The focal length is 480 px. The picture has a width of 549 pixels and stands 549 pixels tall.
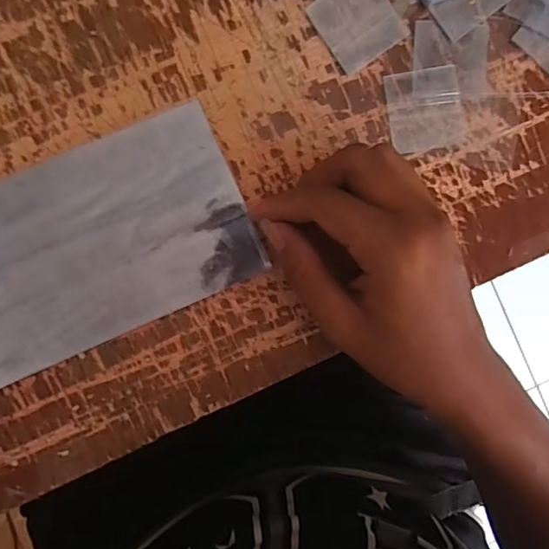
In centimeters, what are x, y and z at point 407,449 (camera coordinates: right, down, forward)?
(11.5, 15.2, 42.2)

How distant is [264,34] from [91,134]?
0.116 m

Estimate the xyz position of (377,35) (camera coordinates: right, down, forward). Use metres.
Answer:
(0.061, -0.142, 0.280)

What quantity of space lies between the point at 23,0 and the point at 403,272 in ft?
0.837

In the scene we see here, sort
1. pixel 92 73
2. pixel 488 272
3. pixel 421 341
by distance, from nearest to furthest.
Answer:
pixel 421 341
pixel 92 73
pixel 488 272

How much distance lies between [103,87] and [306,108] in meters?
0.117

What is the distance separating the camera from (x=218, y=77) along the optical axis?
27.6 cm

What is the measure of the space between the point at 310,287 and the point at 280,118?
0.104 metres

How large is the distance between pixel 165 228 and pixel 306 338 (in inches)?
4.13

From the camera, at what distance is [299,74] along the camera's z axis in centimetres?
28.0

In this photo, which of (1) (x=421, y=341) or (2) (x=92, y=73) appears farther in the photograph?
(2) (x=92, y=73)

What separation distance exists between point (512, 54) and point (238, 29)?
16.6 cm

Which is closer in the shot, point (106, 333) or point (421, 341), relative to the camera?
point (421, 341)

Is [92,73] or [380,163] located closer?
[380,163]

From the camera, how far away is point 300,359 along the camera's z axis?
0.292 meters

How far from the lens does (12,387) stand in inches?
10.97

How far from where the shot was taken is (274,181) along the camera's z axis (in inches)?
11.13

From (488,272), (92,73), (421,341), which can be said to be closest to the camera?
(421,341)

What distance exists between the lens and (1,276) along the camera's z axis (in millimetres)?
271

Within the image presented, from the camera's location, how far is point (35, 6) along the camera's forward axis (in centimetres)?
26.6

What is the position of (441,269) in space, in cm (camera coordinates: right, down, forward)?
(7.8, -0.2, 22.5)

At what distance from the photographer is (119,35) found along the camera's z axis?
0.886 ft

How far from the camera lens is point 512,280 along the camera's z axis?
150.7 centimetres
